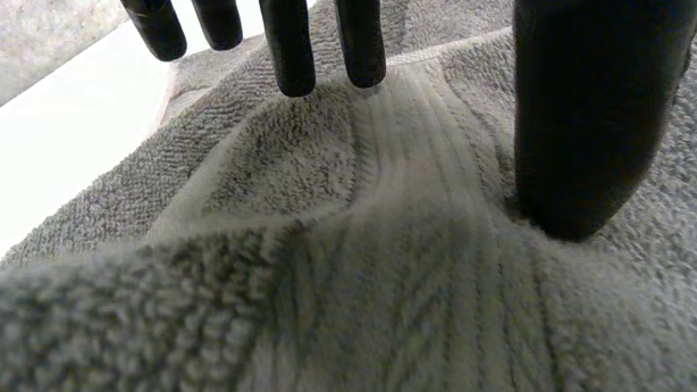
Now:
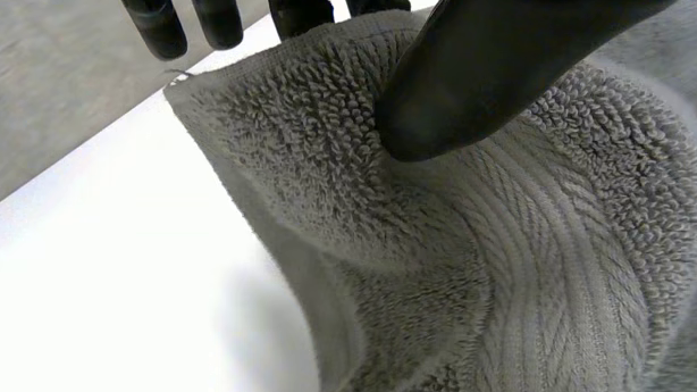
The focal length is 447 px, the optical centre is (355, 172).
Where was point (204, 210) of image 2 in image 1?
out of view
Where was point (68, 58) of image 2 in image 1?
out of view
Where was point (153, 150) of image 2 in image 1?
out of view
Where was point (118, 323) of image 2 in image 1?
out of view
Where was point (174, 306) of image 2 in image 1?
out of view
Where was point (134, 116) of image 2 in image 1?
out of view
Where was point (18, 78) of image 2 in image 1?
out of view
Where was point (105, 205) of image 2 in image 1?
out of view
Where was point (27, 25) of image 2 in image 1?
out of view
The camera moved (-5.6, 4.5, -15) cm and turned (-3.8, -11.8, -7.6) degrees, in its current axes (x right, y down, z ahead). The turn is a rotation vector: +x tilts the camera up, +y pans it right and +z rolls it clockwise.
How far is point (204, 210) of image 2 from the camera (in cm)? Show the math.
Match in image 1: out of view, so can't triangulate
Estimated depth: about 41.2 cm
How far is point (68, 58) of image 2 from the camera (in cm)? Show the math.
Match in image 1: out of view, so can't triangulate
Estimated depth: about 58.7 cm
